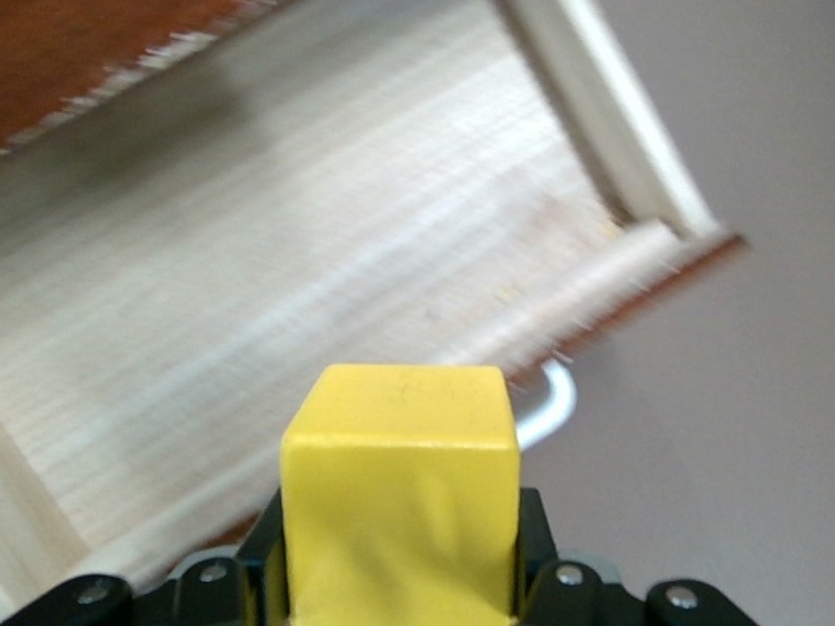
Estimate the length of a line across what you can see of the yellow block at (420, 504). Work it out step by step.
Real span ~ 4.8 cm
Edges: (283, 504), (517, 504)
Span in pixels = 517 - 283 = 234 px
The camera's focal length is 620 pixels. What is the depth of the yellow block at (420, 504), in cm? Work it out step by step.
Distance from the camera = focal length * real span / span in pixels = 620 * 4.8 / 234 = 12.7 cm
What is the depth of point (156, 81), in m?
0.265
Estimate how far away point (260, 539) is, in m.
0.130
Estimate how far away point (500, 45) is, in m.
0.276
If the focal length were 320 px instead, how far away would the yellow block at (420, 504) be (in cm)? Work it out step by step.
Distance from the camera = focal length * real span / span in pixels = 320 * 4.8 / 234 = 6.6 cm
